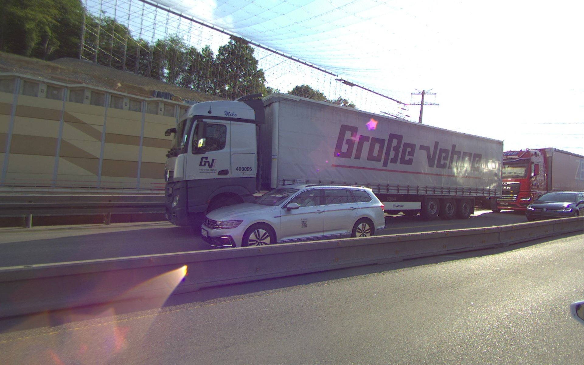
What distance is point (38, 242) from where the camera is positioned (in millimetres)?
6630

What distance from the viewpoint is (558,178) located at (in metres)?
19.8

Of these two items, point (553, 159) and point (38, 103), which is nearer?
point (553, 159)

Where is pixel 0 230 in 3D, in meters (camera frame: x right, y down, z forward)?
(-7.62, 1.14, 7.76)

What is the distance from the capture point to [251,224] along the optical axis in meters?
5.95

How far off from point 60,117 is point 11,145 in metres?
6.38

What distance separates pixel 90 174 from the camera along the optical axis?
139ft

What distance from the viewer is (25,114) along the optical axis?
129ft

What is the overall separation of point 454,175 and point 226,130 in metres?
11.0

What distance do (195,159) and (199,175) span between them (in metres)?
0.41

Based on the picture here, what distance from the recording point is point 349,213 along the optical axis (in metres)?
7.16

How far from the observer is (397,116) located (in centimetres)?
1162

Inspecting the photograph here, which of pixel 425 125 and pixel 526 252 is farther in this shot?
pixel 425 125

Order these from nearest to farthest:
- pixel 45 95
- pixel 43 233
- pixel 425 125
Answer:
pixel 43 233
pixel 425 125
pixel 45 95

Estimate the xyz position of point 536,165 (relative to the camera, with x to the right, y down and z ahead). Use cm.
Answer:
(1390, -106, 1720)

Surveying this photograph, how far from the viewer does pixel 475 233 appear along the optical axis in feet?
24.4

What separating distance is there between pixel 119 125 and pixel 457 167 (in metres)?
46.6

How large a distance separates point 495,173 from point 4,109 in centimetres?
5335

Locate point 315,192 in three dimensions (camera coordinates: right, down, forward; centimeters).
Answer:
(53, 19, 729)

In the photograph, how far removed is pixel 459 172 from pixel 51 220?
1644cm

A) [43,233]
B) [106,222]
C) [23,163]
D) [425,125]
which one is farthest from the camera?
[23,163]

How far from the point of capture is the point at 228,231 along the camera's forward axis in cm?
611

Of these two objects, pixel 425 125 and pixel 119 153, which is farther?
pixel 119 153
